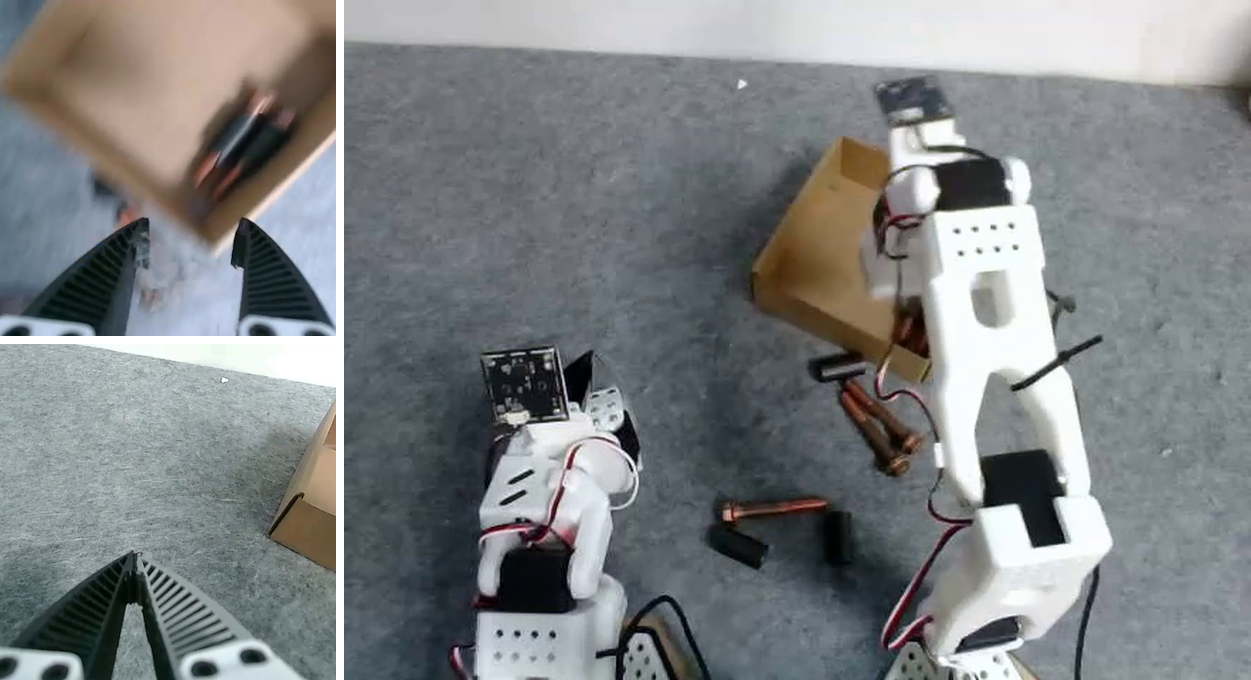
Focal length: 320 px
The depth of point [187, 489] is 270 millimeters.
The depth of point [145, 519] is 243 millimeters.
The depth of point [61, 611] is 90 millimeters.
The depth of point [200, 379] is 397 millimeters.
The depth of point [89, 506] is 243 millimeters.
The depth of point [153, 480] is 272 millimeters.
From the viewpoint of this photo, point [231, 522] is 253 millimeters away.
